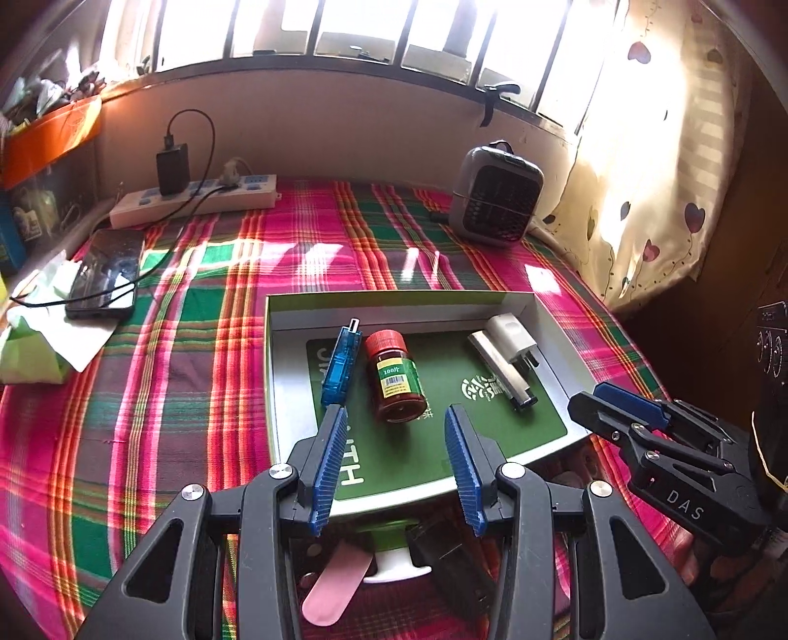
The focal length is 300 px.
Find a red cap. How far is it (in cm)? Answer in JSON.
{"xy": [387, 338], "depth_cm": 20.0}
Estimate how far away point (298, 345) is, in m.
0.214
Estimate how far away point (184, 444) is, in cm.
14.5
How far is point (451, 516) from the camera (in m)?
0.154
